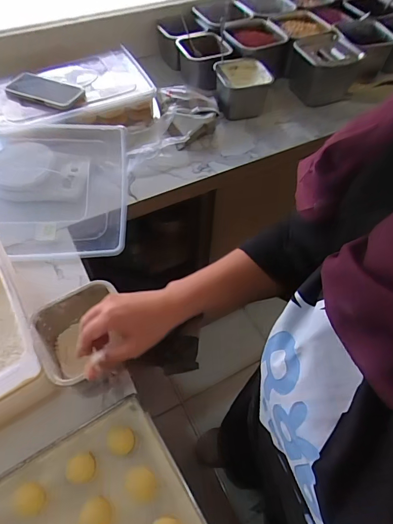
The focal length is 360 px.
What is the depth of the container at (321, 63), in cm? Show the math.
Opposite edges: (326, 32), (326, 105)
Physical span ~ 17.6 cm
Apparent span = 105 - 32 = 73 px
Depth = focal length * physical span / apparent span = 360 * 17.6 / 73 = 86.8 cm
